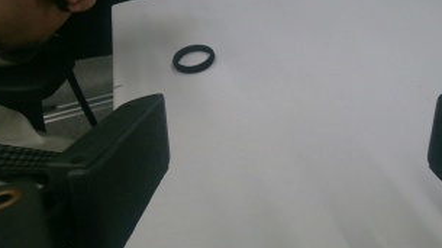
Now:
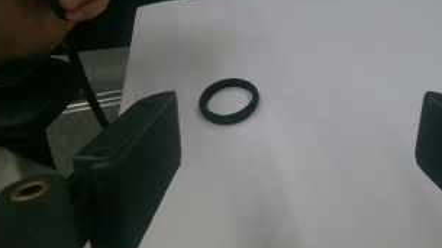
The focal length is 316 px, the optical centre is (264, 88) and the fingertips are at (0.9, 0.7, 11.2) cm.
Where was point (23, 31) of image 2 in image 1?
[35, 20]
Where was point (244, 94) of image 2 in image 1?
[204, 54]
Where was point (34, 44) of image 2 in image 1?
[41, 29]
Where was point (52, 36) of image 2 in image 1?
[54, 24]
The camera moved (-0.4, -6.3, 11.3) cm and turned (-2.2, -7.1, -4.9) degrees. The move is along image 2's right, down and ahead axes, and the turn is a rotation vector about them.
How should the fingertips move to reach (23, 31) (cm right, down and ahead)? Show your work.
Same point in image 1: (35, 20)
Lens distortion: small
Corrected for the turn = (35, 20) rotated by (2.2, 7.1, 4.9) degrees = (95, -4)
Parallax in x = 95 − 23 = 72 px
Pixels from centre = 95 − 264 = -169 px
Depth = (focal length × move right − pixels from centre × move ahead) / parallax = (316 × (-0.4) − (-169) × 11.3) / 72 = (-126.4 − (-1909.7)) / 72 = 1783.3 / 72 = 24.8 cm
Right of the camera ≈ -19.1 cm
Down from the camera ≈ -4.5 cm
Offset = (right, down, depth) − fingertips = (-19.1, -4.5, 24.8) − (0.9, 0.7, 11.2) = (-20.0, -5.2, 13.6) cm
If I closed now, would that point be between the fingertips? no
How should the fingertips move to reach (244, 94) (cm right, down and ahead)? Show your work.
Same point in image 1: (204, 54)
Lens distortion: small
Corrected for the turn = (204, 54) rotated by (2.2, 7.1, 4.9) degrees = (247, 39)
Parallax in y = 39 − 94 = -55 px
Pixels from centre = 39 − 88 = -49 px
Depth = (focal length × move down − pixels from centre × move ahead) / parallax = (316 × (-6.3) − (-49) × 11.3) / (-55) = (-1990.8 − (-553.7)) / (-55) = -1437.1 / (-55) = 26.1 cm
Right of the camera = (x − centre x) × depth / focal length = (244 − 264) × 26.1 / 316 = -1.7 cm
Down from the camera = (y − centre y) × depth / focal length = (94 − 88) × 26.1 / 316 = 0.5 cm
Offset = (right, down, depth) − fingertips = (-1.7, 0.5, 26.1) − (0.9, 0.7, 11.2) = (-2.6, -0.2, 14.9) cm
If I closed now, would that point be between the fingertips? no
